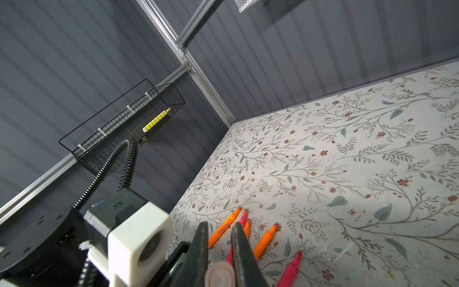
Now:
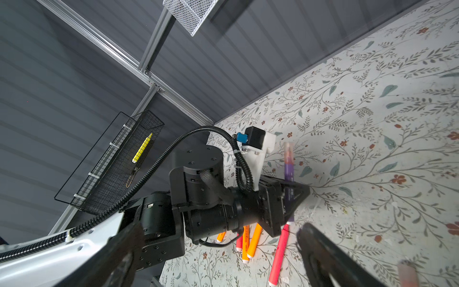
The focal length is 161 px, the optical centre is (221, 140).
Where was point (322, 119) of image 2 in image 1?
[375, 145]
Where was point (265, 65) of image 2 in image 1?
[310, 70]
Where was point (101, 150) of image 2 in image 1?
[117, 110]
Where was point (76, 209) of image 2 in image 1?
[76, 159]
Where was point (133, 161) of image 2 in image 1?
[143, 130]
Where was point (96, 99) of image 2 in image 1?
[127, 59]
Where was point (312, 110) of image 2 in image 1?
[361, 131]
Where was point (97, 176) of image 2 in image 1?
[106, 134]
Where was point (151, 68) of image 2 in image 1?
[189, 45]
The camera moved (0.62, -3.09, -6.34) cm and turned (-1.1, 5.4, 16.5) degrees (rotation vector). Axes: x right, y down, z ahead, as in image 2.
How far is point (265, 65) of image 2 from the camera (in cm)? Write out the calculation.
In image 1: (310, 70)
Lens distortion: small, but non-square pixels can throw off triangulation
Depth ≈ 63.2 cm
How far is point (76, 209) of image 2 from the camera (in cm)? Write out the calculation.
In image 1: (76, 159)
Lens distortion: small
Without the rotation = (76, 159) rotated by (1.1, -5.4, -16.5) degrees = (59, 204)
Shift in x = 59 − 76 = -17 px
Pixels from centre = 59 − 221 = -162 px
Depth = (focal length × move right − pixels from centre × move ahead) / shift = (161 × 0.62 − (-162) × (-6.34)) / (-17) = (99.82 − 1027.08) / (-17) = -927.26 / (-17) = 54.5 cm
